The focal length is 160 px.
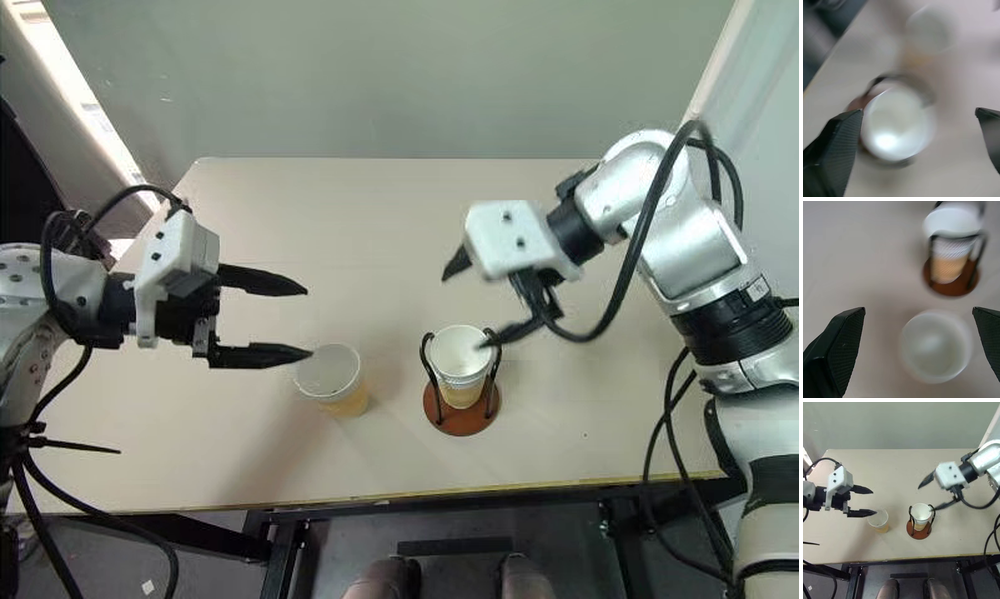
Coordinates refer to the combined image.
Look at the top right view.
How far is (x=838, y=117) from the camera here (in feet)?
0.26

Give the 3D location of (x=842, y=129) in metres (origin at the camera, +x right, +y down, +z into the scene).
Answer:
(-0.026, 0.014, 0.072)

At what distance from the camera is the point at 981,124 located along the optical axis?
0.09m

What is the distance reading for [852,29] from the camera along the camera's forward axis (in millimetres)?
306

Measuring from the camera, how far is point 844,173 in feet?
0.23

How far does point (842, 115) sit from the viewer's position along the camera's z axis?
3.32 inches

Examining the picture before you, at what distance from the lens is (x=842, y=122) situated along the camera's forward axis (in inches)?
2.90

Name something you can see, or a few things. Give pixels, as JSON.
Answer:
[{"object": "held-up cup", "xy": [895, 124]}]

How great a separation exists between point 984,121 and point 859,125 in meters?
0.07

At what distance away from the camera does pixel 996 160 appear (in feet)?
0.26

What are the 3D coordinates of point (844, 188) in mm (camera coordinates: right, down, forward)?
(-25, 40, 72)

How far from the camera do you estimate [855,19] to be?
0.31 m
